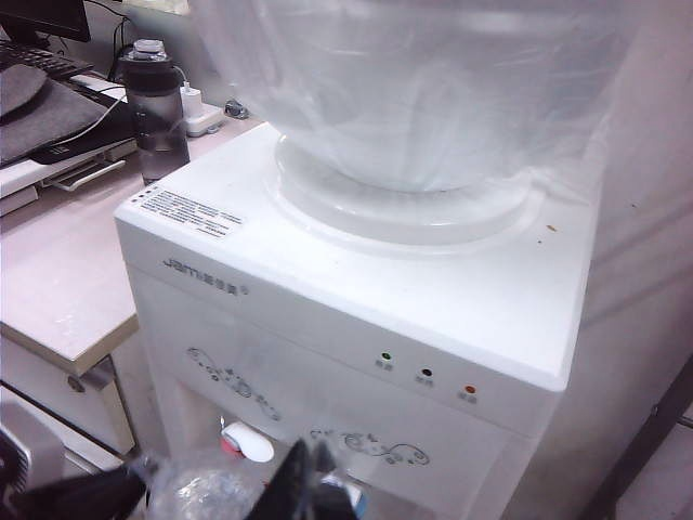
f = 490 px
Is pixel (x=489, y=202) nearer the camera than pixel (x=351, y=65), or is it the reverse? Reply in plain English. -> The nearer one is pixel (x=351, y=65).
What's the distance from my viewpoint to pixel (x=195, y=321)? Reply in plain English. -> Maybe 0.34 m.
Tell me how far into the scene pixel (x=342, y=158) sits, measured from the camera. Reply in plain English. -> Close to 0.29 m.
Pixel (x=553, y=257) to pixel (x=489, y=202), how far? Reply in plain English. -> Straight line: 0.05 m.
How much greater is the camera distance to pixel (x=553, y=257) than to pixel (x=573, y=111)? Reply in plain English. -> 0.06 m more distance.
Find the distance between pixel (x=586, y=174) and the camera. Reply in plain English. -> Roughly 0.41 m.
